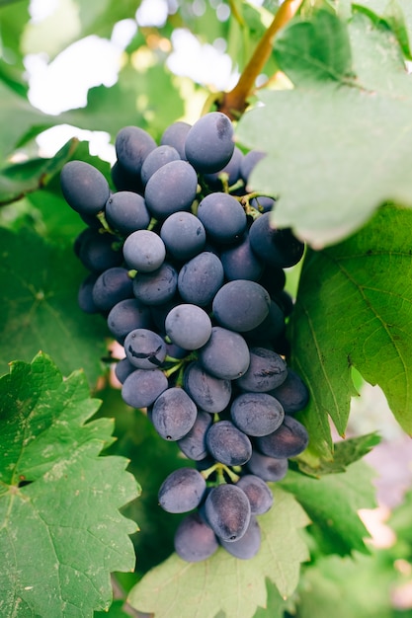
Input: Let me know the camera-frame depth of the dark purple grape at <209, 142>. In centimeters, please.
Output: 26.1 cm.
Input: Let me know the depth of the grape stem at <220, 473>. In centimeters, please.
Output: 28.5 cm.
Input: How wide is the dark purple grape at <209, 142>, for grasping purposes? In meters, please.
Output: 0.019 m.
